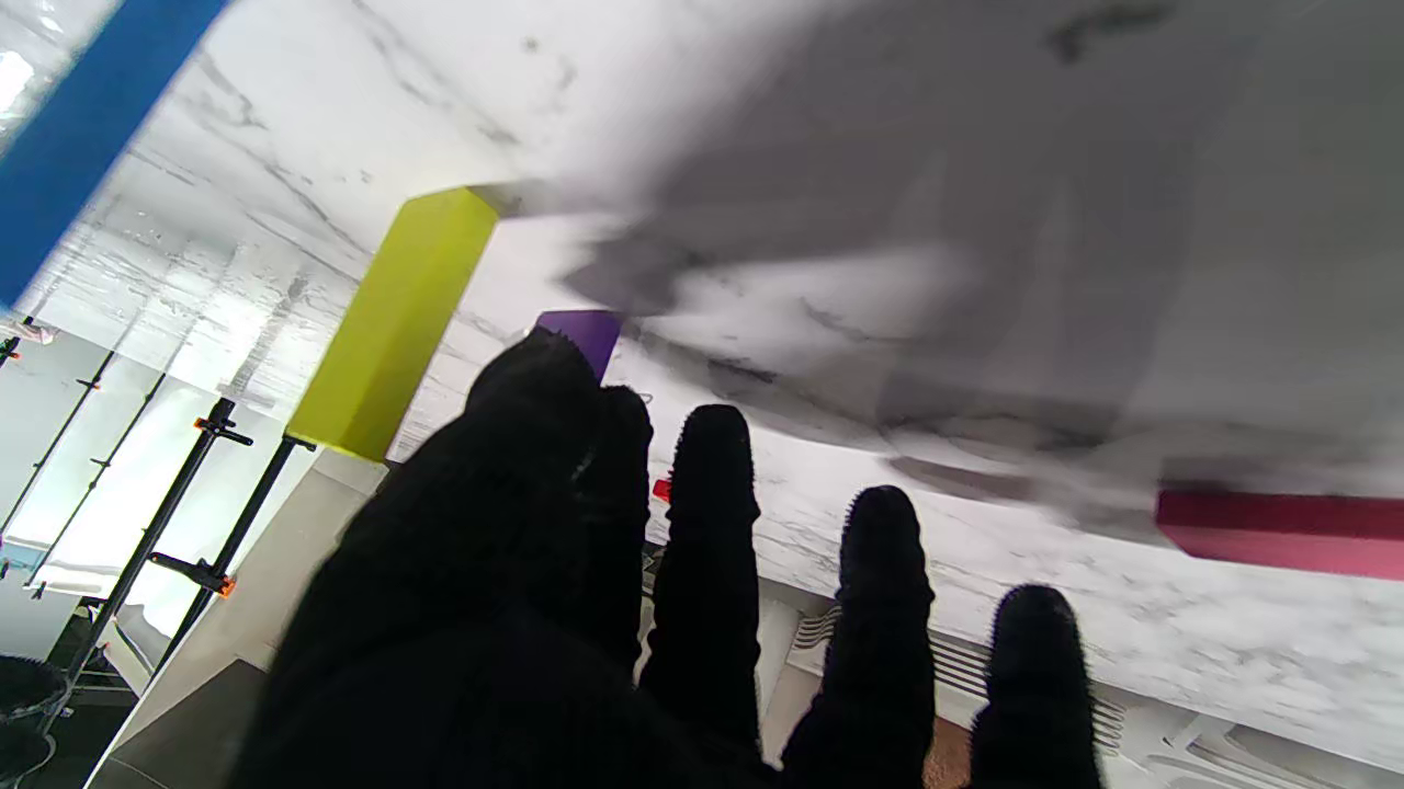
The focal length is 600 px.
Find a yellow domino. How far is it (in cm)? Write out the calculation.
Pixel: (397, 318)
Opposite edges: (332, 447), (467, 186)
Size in pixels = √((467 - 332)² + (447 - 186)²) = 294 px
Actual size ≈ 4.3 cm
Depth = focal length × actual size / size in pixels = 600 × 4.3 / 294 = 8.8 cm
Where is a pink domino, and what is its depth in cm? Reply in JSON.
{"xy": [1283, 533], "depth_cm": 9.1}
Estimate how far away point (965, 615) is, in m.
0.354
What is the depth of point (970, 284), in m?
0.072
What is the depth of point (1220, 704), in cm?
33.5
